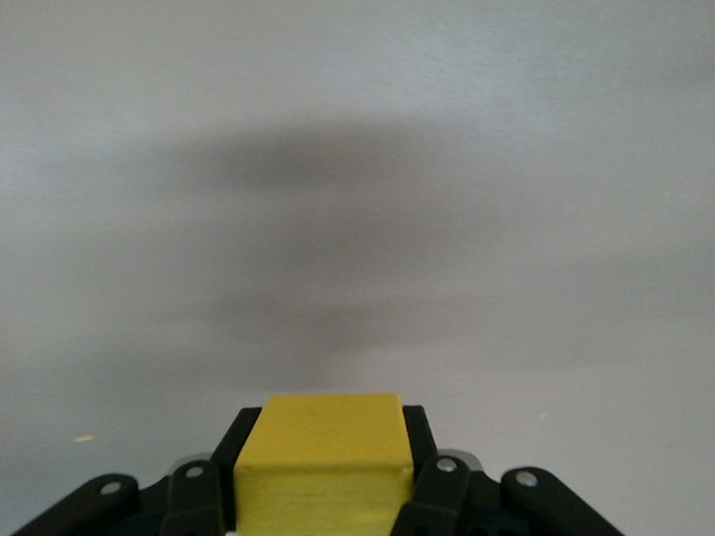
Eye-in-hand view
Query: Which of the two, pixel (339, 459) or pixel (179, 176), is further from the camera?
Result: pixel (179, 176)
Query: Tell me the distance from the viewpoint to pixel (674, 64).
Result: 0.204 m
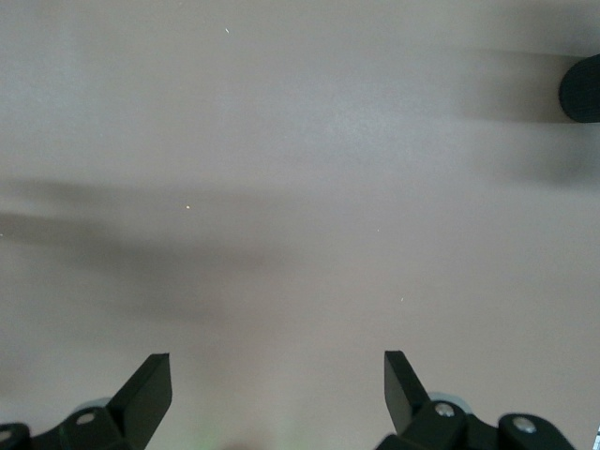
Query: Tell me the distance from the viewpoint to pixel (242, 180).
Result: 0.581 m
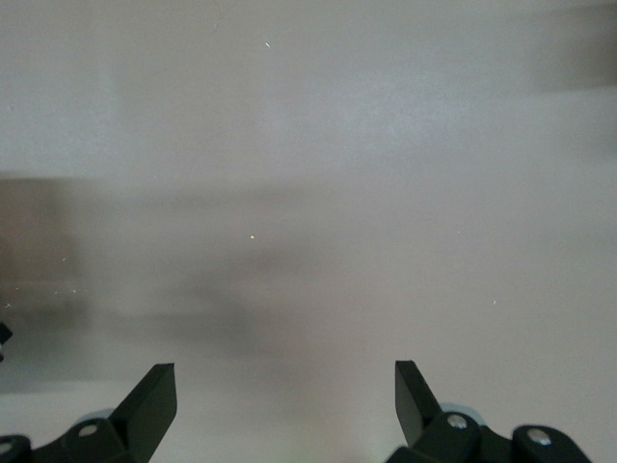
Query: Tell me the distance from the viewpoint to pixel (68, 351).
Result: 0.644 m
